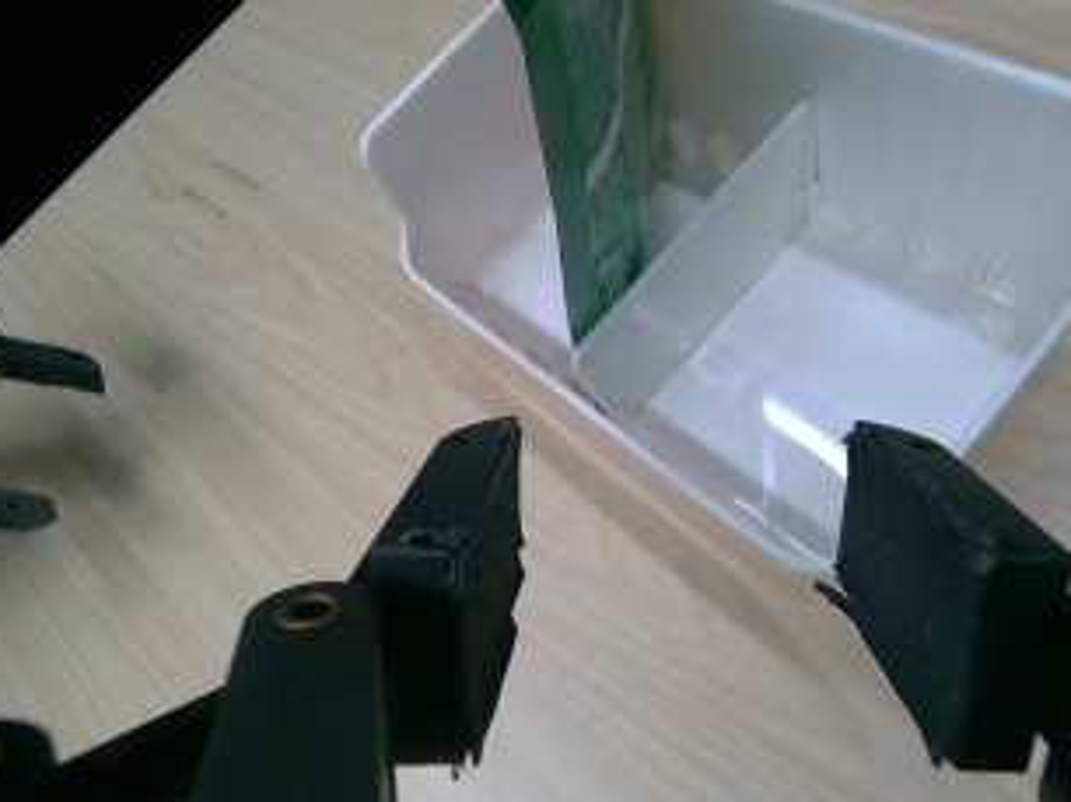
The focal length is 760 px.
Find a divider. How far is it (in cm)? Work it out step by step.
Location: (708, 288)
Edges: (595, 397), (817, 140)
Size in the image = √((817 - 595)² + (397 - 140)²) = 340 px
Real size ≈ 13.2 cm
Distance = focal length × real size / size in the image = 760 × 13.2 / 340 = 29.5 cm
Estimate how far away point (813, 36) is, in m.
0.27
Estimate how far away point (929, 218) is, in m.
0.28
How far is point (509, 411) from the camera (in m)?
0.32
